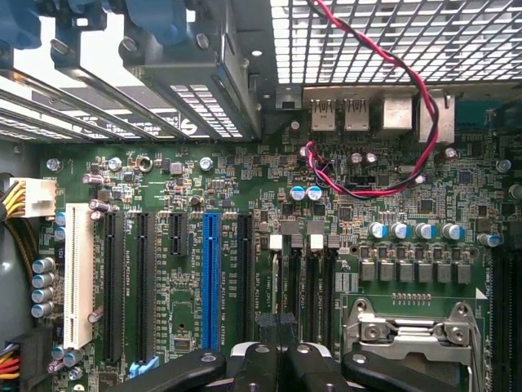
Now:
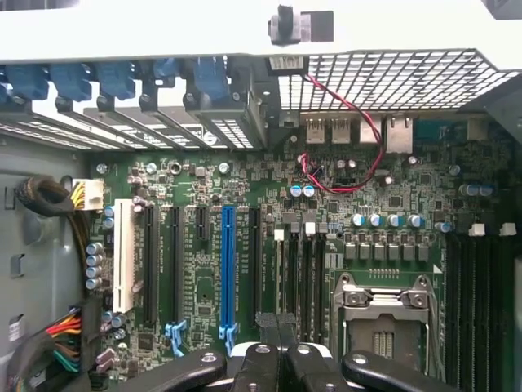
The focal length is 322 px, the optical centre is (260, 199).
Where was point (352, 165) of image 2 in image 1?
[371, 159]
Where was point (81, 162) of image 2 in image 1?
[28, 156]
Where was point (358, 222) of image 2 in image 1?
[378, 233]
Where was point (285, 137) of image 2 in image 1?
[285, 124]
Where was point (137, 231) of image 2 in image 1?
[97, 243]
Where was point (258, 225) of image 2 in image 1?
[249, 237]
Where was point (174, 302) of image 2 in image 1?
[142, 335]
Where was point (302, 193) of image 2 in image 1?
[305, 196]
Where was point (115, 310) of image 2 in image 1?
[66, 346]
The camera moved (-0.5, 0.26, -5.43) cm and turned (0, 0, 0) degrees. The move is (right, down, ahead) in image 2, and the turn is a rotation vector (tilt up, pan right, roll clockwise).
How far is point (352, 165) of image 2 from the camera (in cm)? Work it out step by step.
Match in image 1: (371, 159)
Lens distortion: small
With the camera's turn undone = (371, 159) rotated by (0, 0, 0) degrees = (371, 159)
Disparity in x = 371 - 352 = 19 px
Pixels from centre = 371 - 260 = 111 px
Depth = (focal length * move right - pixels from centre * move ahead) / disparity = (322 * (-0.5) - 111 * (-5.43)) / 19 = (-161 - (-602.73)) / 19 = 441.73 / 19 = 23.2 cm
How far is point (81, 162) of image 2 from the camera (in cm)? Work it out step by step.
Match in image 1: (28, 156)
Lens distortion: small
With the camera's turn undone = (28, 156) rotated by (0, 0, 0) degrees = (28, 156)
Disparity in x = 28 - 81 = -53 px
Pixels from centre = 28 - 260 = -232 px
Depth = (focal length * move right - pixels from centre * move ahead) / disparity = (322 * (-0.5) - (-232) * (-5.43)) / (-53) = (-161 - 1259.76) / (-53) = -1420.76 / (-53) = 26.8 cm
